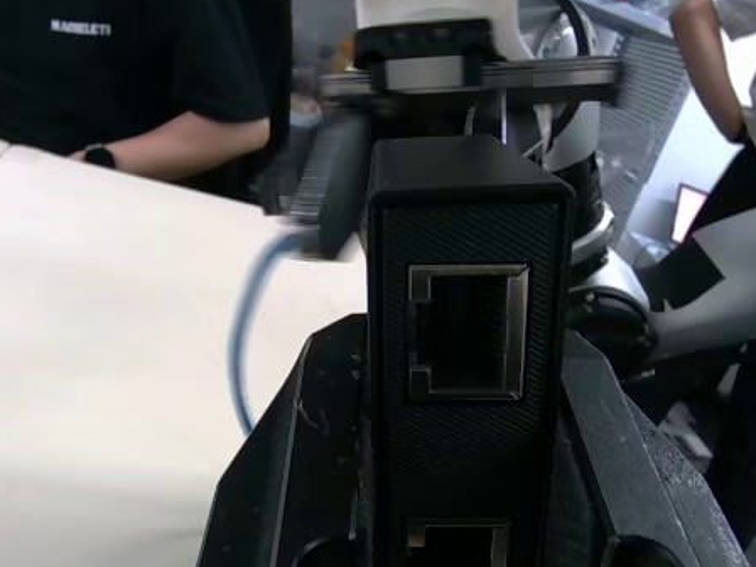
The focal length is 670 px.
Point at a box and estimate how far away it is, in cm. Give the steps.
Location: (463, 437)
Edge pixels: (372, 402), (557, 402)
Apparent span = 557 - 372 = 185 px
True span ≈ 2.0 cm
Depth = focal length · true span / apparent span = 670 · 2.0 / 185 = 7.2 cm
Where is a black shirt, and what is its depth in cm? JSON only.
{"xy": [83, 31], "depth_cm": 84.9}
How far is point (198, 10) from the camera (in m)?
0.867
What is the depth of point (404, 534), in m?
0.075
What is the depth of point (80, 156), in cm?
85.7
